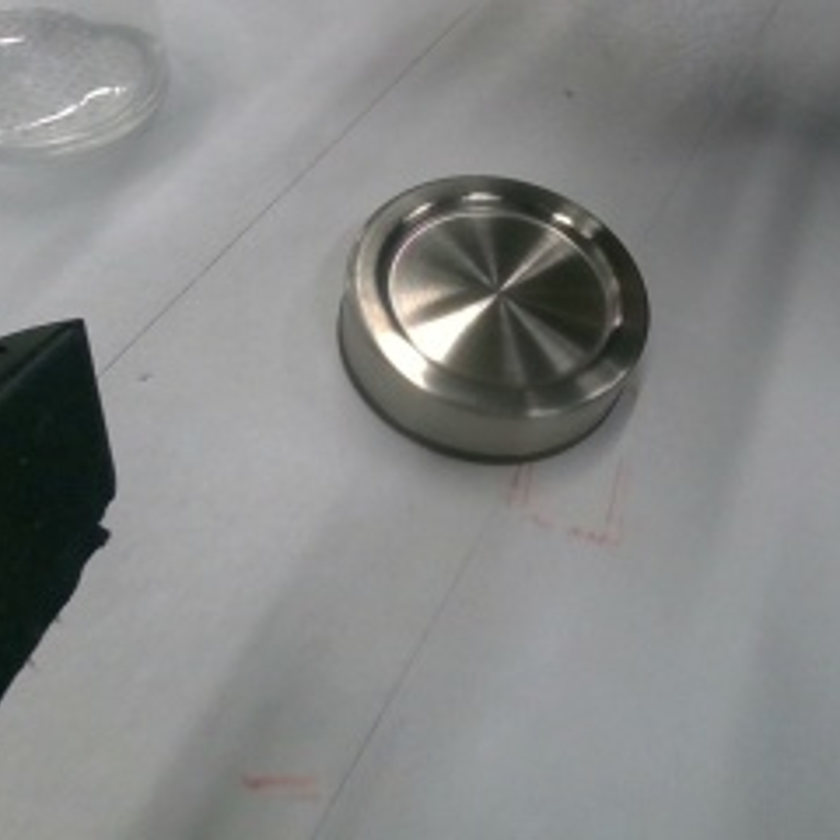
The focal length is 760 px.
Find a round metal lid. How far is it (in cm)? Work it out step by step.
Position in the image: (495, 302)
Opposite edges: (354, 250), (620, 383)
Size in the image = sqrt((620 - 354)^2 + (383 - 250)^2) = 297 px
True size: about 6.7 cm
Distance from the camera = focal length * true size / size in the image = 760 * 6.7 / 297 = 17.1 cm
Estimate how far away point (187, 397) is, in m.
0.171
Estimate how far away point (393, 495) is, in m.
0.167
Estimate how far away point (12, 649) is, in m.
0.067
